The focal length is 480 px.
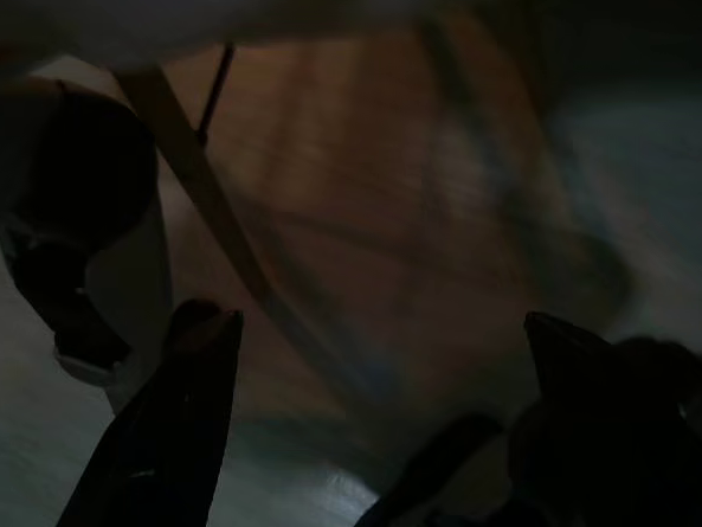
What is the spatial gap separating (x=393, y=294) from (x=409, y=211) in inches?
3.56

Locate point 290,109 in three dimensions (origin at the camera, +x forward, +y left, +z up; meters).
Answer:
(0.549, 0.069, 0.177)

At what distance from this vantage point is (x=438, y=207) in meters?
0.512

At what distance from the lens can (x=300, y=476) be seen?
1.680 ft

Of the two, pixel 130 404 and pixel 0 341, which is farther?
pixel 0 341

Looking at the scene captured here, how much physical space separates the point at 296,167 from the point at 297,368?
0.223 m

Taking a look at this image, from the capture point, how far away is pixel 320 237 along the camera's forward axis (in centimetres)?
52.7

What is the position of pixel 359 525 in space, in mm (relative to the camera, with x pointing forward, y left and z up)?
(484, -8, -265)

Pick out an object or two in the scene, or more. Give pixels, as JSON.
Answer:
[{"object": "wooden chair leg", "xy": [203, 197]}]

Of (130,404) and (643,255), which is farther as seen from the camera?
(643,255)

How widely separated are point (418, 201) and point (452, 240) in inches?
2.19

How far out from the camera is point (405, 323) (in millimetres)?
509

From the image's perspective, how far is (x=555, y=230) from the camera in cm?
49.3

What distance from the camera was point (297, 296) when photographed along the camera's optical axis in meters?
0.530

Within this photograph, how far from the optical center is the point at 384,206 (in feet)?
1.707

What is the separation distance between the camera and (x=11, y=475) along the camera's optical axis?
21.41 inches

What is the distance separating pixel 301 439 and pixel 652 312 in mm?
377
